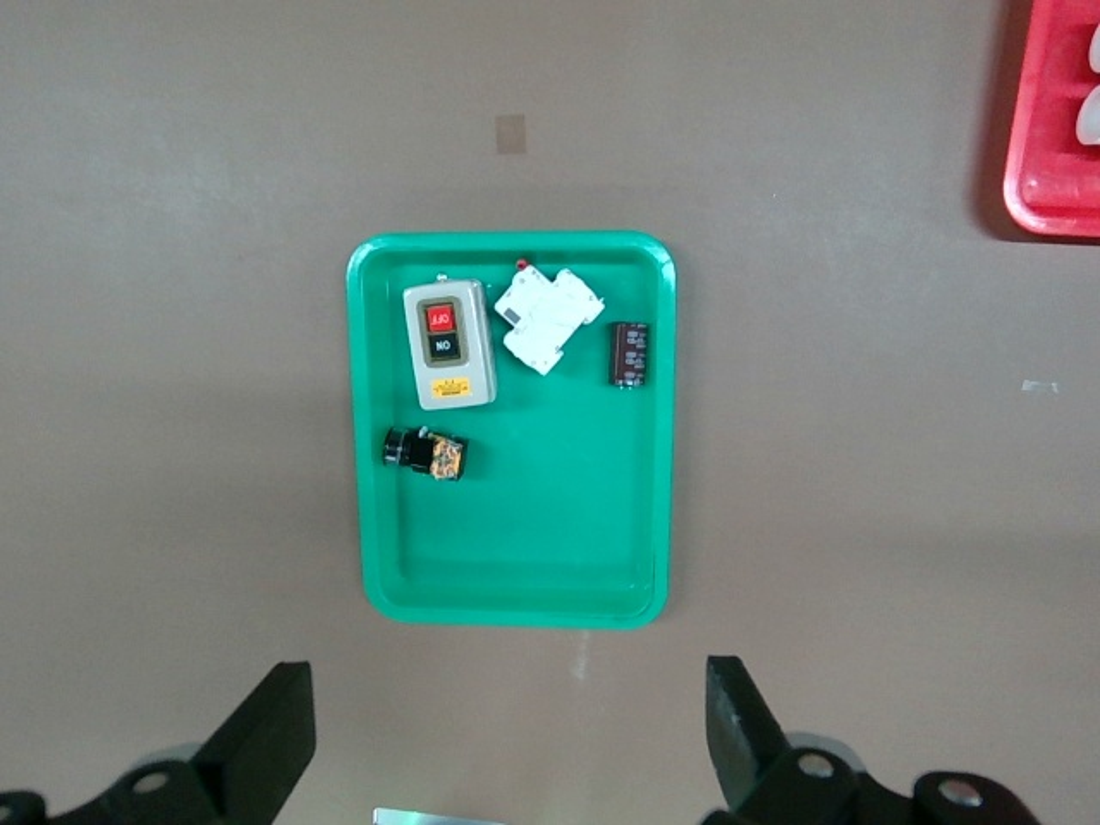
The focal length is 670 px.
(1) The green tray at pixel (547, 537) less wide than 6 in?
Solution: No
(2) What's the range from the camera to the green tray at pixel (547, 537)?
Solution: The green tray at pixel (547, 537) appears at a camera distance of 0.590 m.
